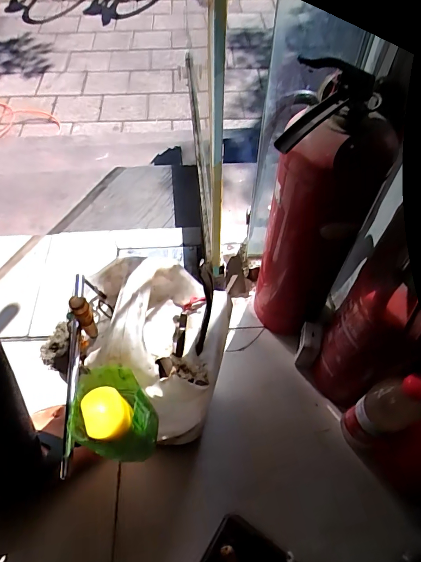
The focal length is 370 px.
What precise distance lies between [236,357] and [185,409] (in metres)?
0.266

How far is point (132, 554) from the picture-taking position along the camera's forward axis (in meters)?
0.529

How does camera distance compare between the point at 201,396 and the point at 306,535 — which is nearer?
the point at 201,396

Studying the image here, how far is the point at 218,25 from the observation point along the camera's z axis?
12.99 inches

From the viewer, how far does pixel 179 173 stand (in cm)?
99.8

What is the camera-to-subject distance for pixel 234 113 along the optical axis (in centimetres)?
193.9

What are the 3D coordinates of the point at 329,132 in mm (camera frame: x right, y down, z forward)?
(128, -159, 397)

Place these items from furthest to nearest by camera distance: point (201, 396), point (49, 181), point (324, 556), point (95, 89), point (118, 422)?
1. point (95, 89)
2. point (49, 181)
3. point (324, 556)
4. point (201, 396)
5. point (118, 422)

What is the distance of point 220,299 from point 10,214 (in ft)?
2.355

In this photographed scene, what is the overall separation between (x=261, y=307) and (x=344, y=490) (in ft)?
1.050

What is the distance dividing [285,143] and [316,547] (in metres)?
0.548

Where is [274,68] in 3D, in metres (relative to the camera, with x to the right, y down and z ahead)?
(0.077, -0.255, 0.444)

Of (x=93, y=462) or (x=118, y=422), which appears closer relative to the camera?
(x=118, y=422)

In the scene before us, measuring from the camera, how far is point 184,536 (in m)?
0.536

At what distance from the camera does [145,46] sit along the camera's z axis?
2.460 meters

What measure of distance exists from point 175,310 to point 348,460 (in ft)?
1.259

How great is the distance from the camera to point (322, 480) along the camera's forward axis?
1.879 ft

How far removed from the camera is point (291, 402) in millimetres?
626

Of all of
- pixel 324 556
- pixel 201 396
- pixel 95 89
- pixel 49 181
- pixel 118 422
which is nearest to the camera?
pixel 118 422

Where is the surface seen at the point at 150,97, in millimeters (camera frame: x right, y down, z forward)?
(-330, -1007, 2023)

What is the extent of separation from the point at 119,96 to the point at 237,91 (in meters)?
0.676

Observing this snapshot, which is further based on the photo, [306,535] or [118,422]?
[306,535]

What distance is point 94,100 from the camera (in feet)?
6.357
